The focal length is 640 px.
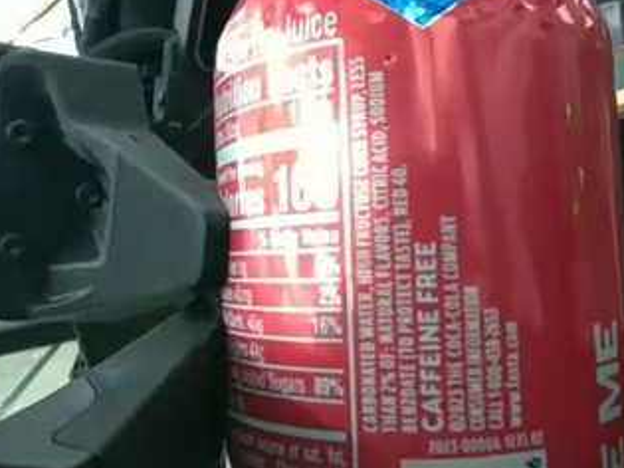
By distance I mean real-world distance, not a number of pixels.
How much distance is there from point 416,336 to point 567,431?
2.2cm

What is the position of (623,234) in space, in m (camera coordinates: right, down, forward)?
(0.044, 0.000, 0.087)

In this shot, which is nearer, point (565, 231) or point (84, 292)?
point (565, 231)

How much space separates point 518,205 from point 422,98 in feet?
0.057

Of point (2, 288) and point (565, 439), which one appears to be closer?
point (565, 439)

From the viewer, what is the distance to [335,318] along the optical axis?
7.8 cm

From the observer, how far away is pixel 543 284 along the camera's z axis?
0.248ft

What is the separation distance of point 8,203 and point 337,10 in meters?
0.091

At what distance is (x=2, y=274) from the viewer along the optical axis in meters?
0.140

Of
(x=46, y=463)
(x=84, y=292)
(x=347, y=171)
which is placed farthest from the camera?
(x=84, y=292)

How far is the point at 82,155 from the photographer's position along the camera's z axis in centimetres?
13.3

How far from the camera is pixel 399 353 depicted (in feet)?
0.247

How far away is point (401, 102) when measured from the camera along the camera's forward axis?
76 mm

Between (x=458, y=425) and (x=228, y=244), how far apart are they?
0.131 feet

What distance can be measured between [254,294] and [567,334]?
40 mm

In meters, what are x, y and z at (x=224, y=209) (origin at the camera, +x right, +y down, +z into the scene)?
(-0.012, -0.004, 0.093)

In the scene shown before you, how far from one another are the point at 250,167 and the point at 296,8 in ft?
0.070

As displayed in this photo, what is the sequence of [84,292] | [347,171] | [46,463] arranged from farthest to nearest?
[84,292], [347,171], [46,463]

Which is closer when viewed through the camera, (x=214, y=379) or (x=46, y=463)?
(x=46, y=463)

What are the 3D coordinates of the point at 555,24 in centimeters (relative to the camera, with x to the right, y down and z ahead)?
(3.1, -2.7, 7.9)

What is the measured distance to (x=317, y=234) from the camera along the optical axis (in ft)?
0.260

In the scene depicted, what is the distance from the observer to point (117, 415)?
6.8 centimetres

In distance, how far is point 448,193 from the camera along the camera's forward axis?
0.246ft
